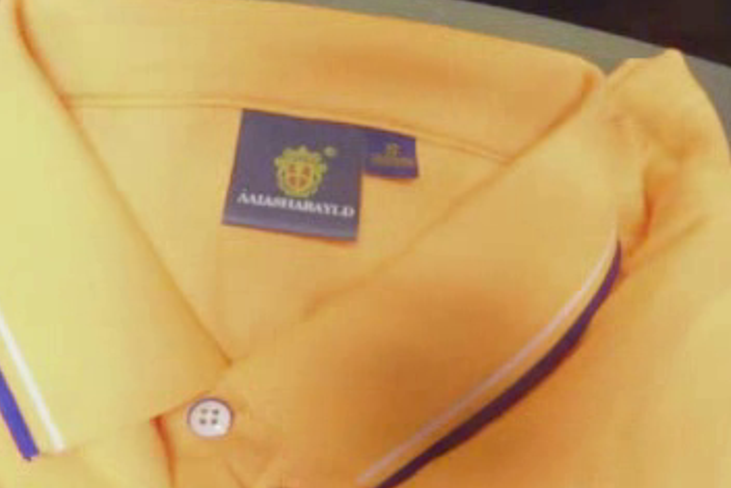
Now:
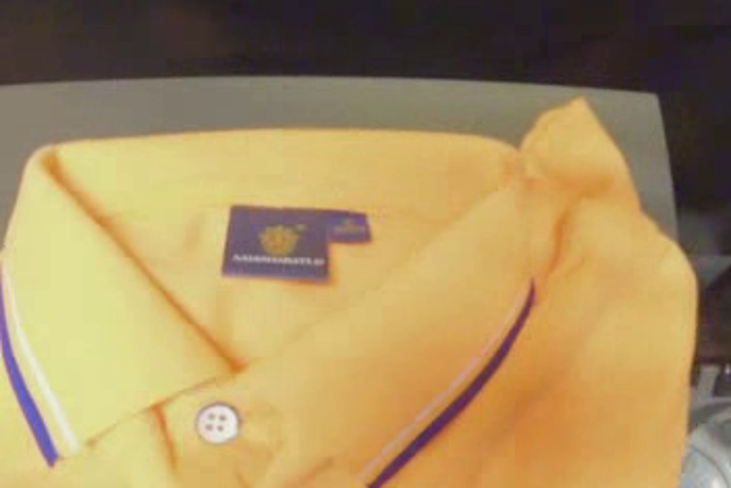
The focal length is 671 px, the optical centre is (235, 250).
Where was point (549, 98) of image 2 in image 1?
[627, 47]
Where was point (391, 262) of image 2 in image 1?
[440, 207]
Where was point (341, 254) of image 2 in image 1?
[377, 193]
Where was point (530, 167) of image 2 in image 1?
[614, 107]
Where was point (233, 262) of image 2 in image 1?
[239, 198]
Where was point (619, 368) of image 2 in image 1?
[705, 384]
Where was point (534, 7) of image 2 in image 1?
out of view
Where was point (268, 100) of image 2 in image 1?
out of view
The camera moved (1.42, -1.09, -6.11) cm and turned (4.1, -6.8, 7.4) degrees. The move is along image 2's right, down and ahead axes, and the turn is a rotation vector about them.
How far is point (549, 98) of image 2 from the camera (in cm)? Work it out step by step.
In image 1: (627, 47)
Lens distortion: too large to triangulate
Depth ≈ 23.1 cm
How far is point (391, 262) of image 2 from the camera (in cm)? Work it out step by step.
In image 1: (440, 207)
Lens distortion: too large to triangulate
Depth ≈ 19.5 cm
